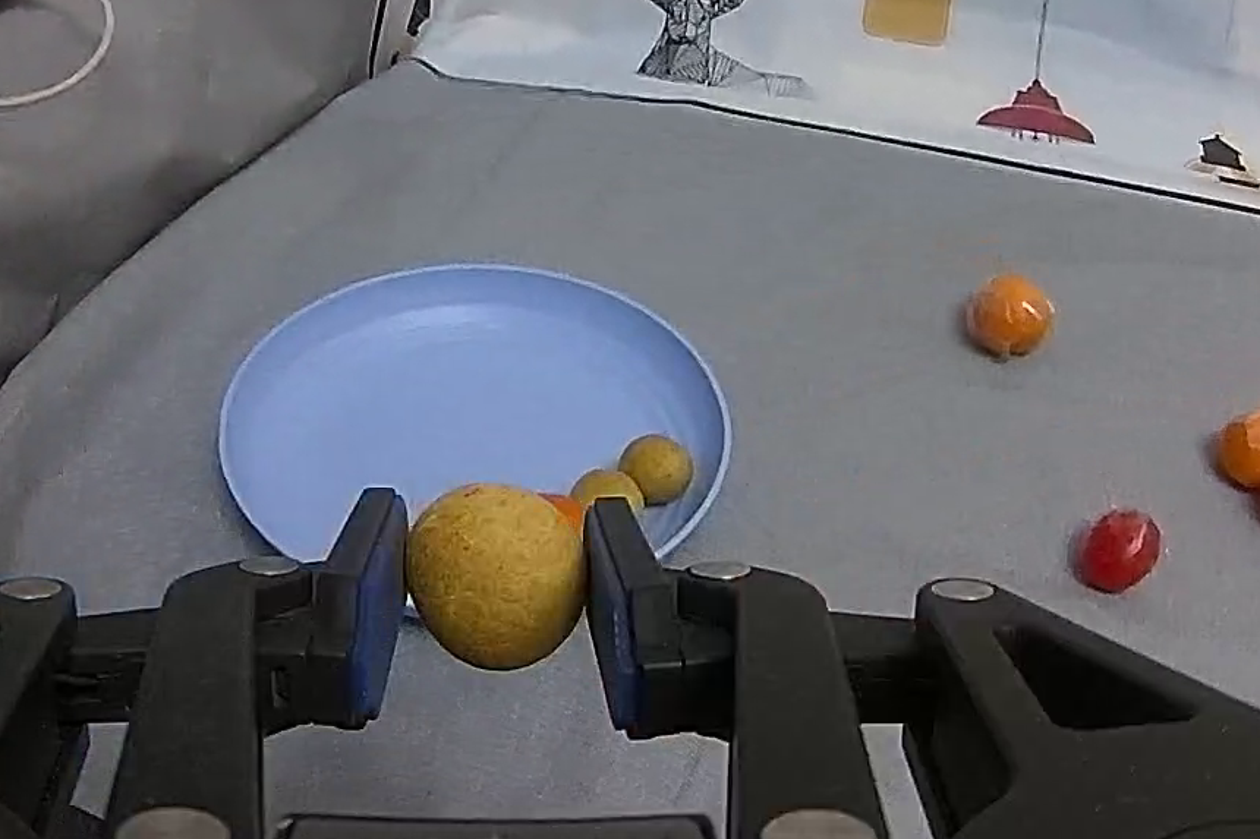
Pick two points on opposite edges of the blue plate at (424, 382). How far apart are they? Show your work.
Real size ~ 20.0 cm
Edge pixels: (219, 416), (726, 407)
Apparent size = sqrt((726 - 219)**2 + (416 - 407)**2) = 507 px
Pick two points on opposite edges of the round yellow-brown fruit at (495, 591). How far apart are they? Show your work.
Real size ~ 2.3 cm
Edge pixels: (495, 485), (495, 668)
Apparent size = 668 - 485 = 183 px
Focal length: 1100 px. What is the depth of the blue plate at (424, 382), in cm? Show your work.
Depth = focal length * real size / apparent size = 1100 * 20.0 / 507 = 43.4 cm
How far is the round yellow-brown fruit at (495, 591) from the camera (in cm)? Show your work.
Depth = focal length * real size / apparent size = 1100 * 2.3 / 183 = 13.8 cm
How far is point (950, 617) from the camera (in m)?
0.09
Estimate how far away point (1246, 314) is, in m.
0.49
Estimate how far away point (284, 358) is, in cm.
46.0
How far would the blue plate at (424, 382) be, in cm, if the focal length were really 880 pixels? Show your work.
Depth = focal length * real size / apparent size = 880 * 20.0 / 507 = 34.7 cm
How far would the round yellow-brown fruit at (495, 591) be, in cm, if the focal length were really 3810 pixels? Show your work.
Depth = focal length * real size / apparent size = 3810 * 2.3 / 183 = 47.9 cm
